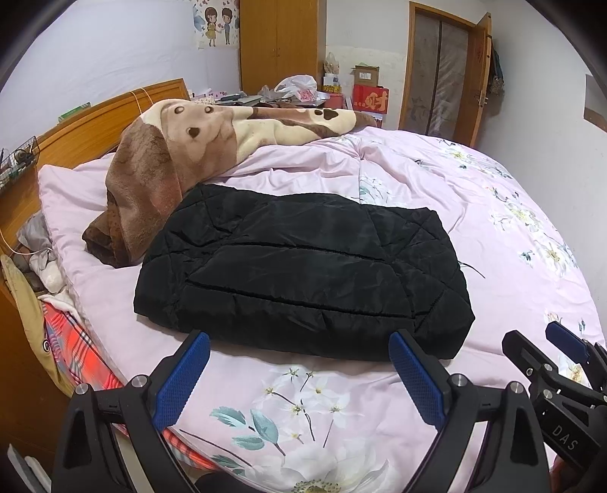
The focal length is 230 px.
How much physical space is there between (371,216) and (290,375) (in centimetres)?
26.6

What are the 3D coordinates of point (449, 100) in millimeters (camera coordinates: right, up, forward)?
(1962, 2183, 2052)

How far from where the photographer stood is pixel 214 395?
247 mm

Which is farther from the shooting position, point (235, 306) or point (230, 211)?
point (230, 211)

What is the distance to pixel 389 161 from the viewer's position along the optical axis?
704 millimetres

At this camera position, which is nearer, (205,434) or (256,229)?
(205,434)

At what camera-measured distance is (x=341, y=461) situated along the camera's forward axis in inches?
7.55

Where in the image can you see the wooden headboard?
(95, 125)

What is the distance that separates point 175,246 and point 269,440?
312mm

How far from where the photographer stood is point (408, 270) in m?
0.29

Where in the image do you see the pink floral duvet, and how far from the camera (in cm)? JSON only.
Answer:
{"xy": [474, 235], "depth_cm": 49.1}

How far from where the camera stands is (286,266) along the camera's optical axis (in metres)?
0.29

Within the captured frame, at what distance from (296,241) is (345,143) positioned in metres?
0.71

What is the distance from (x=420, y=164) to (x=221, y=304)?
34.30 inches

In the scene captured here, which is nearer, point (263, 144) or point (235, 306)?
point (235, 306)

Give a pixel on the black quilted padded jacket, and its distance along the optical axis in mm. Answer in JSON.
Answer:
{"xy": [304, 273], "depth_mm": 288}

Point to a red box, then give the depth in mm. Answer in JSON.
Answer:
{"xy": [371, 99], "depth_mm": 2075}

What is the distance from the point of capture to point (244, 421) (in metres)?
0.22

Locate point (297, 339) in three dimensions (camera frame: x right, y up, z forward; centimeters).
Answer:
(-0.5, -8.9, 26.9)

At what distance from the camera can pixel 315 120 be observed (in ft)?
2.98

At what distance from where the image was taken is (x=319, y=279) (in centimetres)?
28.2
